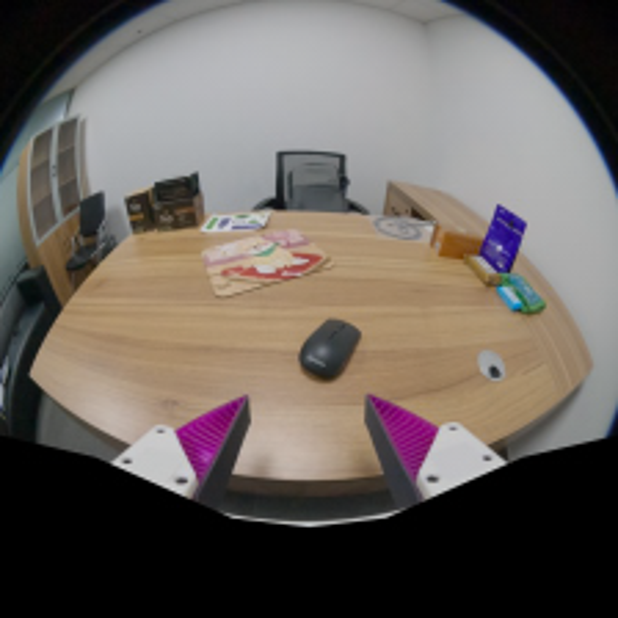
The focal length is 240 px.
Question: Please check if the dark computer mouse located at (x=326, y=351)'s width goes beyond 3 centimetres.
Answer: yes

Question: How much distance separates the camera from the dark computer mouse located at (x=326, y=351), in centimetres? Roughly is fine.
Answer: 31 centimetres

